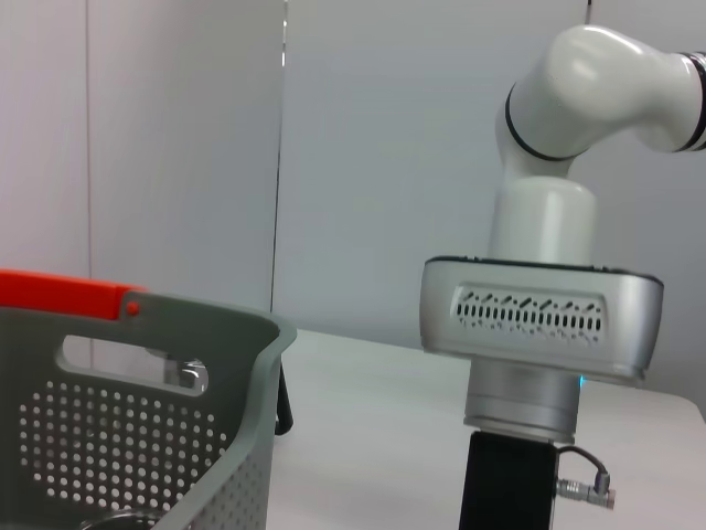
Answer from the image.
Pixel (467, 147) lies at roughly 89.0 cm from the camera.
Pixel (152, 371) has a depth from the camera of 64.3 cm.
In camera coordinates, pixel (184, 23) has a depth of 69.9 cm.
Going straight from pixel (121, 97) to pixel (467, 147) covers 45.4 cm.
Looking at pixel (121, 97) and pixel (199, 232), what sits nearer the lens is pixel (121, 97).
Relative to the camera, pixel (373, 34) sits at a depth of 88.8 cm.
The vector from pixel (152, 371) to pixel (199, 232) has a length of 20.6 cm.
